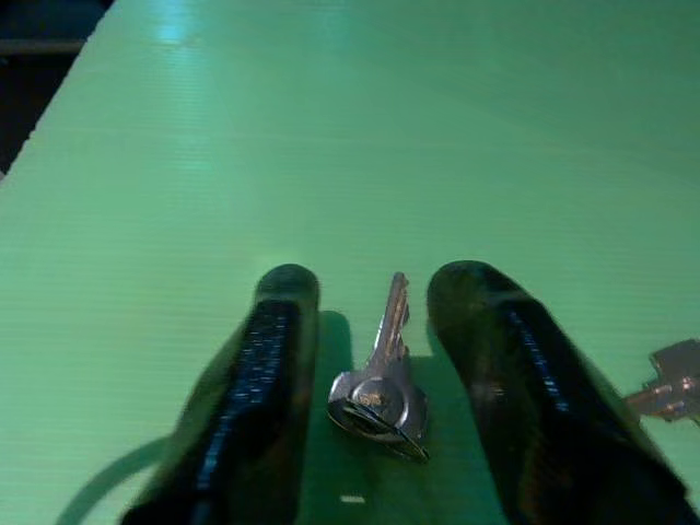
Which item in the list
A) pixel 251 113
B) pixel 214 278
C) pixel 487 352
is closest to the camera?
pixel 487 352

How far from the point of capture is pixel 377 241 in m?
0.14

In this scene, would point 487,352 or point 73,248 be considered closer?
point 487,352

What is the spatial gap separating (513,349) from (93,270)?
0.403 feet

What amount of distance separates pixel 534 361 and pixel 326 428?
58 mm

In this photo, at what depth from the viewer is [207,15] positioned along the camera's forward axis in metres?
0.22

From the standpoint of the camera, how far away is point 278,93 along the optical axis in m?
0.19

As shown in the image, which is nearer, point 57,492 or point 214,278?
point 57,492

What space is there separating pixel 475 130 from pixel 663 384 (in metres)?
0.11

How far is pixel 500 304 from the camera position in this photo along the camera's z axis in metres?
0.08

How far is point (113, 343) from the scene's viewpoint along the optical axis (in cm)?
12.0

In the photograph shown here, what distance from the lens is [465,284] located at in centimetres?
9.5

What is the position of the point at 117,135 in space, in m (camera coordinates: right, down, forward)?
(-0.090, -0.048, 0.171)

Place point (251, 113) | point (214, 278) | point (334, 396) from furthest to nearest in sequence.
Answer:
point (251, 113) → point (214, 278) → point (334, 396)

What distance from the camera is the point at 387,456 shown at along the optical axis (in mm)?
100

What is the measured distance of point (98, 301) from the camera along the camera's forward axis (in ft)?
0.42

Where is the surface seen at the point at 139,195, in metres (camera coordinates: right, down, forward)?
(-0.073, -0.022, 0.153)

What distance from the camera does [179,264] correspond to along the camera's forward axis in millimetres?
135

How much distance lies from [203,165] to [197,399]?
0.12 m

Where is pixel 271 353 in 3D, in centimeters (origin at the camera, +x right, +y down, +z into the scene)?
(-1.2, 1.4, 6.7)

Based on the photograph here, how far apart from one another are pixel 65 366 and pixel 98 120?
10.5 cm

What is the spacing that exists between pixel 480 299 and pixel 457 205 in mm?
72
